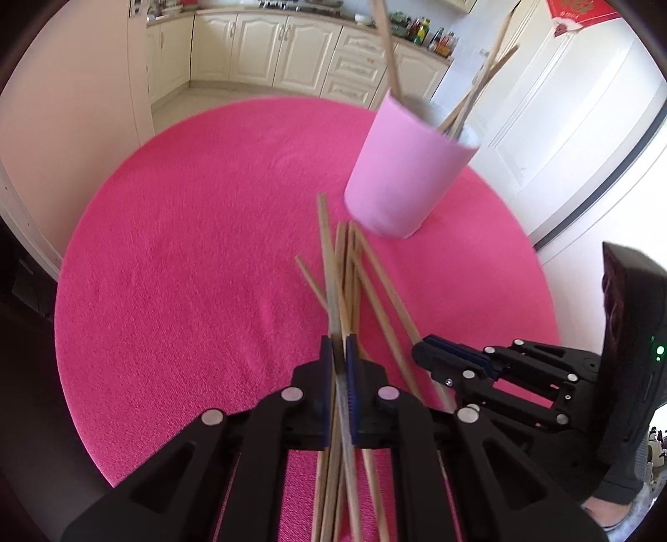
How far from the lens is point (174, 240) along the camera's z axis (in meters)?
0.173

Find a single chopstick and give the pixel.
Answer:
(327, 249)

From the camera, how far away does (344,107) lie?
1.153 ft

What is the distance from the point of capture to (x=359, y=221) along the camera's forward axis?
23.3 centimetres

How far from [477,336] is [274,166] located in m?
0.261

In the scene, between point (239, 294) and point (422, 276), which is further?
point (422, 276)

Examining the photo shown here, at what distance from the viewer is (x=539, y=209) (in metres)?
0.420

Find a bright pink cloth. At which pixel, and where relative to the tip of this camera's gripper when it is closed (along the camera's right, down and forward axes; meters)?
[175, 292], offset (-0.114, -0.026, 0.026)

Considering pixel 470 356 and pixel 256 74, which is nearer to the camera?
pixel 470 356

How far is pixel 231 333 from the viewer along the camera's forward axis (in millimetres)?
156

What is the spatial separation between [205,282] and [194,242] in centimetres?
3.8

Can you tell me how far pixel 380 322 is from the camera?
188 mm

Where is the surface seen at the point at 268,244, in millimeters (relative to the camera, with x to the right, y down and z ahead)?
(-54, -27, 195)

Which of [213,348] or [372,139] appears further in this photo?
[372,139]

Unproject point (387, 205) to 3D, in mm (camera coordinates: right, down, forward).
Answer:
(43, -62, 207)

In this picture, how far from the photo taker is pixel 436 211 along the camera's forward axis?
0.278 m

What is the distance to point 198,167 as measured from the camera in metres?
0.214

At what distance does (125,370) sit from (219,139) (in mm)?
254

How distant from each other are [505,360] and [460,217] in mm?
206
